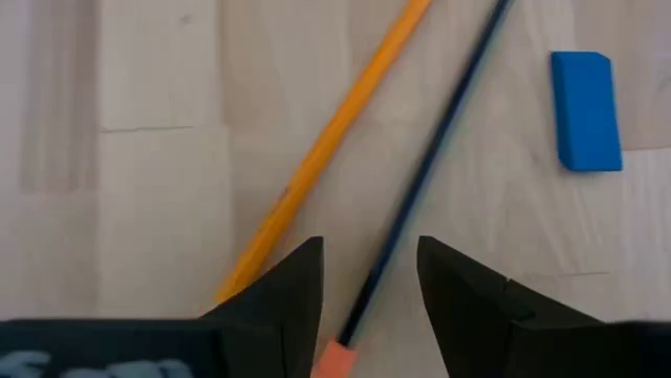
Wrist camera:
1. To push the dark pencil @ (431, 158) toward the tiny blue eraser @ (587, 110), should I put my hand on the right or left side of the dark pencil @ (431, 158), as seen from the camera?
left
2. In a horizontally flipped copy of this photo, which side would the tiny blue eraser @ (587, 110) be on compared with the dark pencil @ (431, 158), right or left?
left
